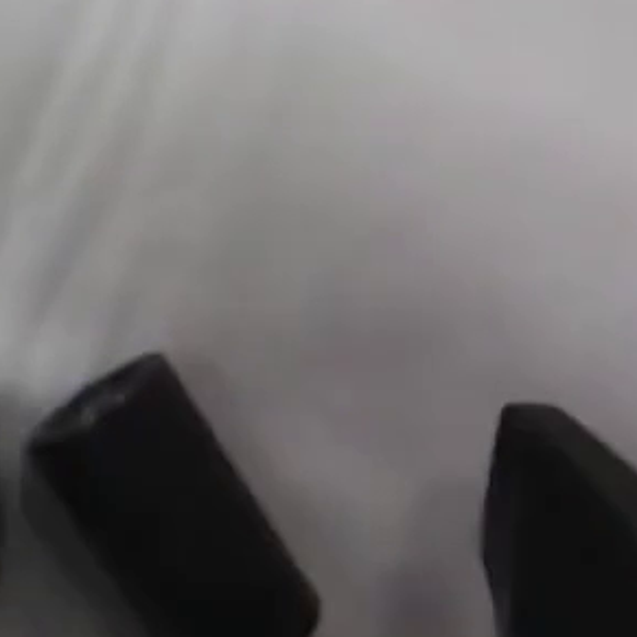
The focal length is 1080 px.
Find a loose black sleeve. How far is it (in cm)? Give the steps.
Pixel: (174, 522)
Edges: (105, 581), (248, 488)
Span in pixels = √((248 - 105)² + (581 - 488)²) = 171 px
Real span ≈ 1.8 cm
Depth = focal length · real span / span in pixels = 1080 · 1.8 / 171 = 11.4 cm
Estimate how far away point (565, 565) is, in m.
0.10
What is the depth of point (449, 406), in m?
0.14
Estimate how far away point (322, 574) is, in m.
0.13
